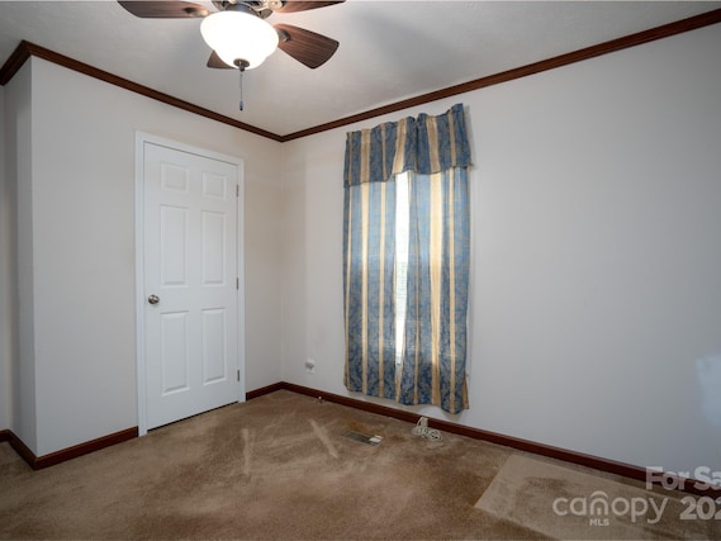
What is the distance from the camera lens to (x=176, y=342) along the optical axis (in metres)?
3.01

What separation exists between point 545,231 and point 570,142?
0.55 m

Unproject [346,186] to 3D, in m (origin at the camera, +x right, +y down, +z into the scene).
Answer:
(-0.11, -0.71, 3.26)

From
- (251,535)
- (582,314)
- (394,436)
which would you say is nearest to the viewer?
(251,535)

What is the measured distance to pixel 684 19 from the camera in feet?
6.41

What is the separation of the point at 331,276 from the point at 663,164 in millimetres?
2470

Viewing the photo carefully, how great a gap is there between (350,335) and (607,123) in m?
2.30

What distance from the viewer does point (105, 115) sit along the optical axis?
2.62 meters

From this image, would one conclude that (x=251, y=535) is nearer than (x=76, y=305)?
Yes

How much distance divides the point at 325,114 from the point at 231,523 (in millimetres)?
2915

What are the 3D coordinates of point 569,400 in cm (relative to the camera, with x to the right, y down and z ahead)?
(128, 80, 233)

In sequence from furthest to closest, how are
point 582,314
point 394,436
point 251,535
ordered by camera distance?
point 394,436 > point 582,314 > point 251,535

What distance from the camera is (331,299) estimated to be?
137 inches

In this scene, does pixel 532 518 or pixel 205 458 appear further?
pixel 205 458

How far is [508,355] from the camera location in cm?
254

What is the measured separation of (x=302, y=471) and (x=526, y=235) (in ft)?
6.59

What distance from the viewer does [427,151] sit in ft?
9.22

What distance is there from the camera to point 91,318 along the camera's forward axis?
2.55 meters

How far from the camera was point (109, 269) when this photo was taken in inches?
104

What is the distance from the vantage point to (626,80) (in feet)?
7.05

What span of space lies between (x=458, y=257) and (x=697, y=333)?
1.35 metres

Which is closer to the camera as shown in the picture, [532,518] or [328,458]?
[532,518]

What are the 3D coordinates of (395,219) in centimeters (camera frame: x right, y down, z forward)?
(28, -39, 298)
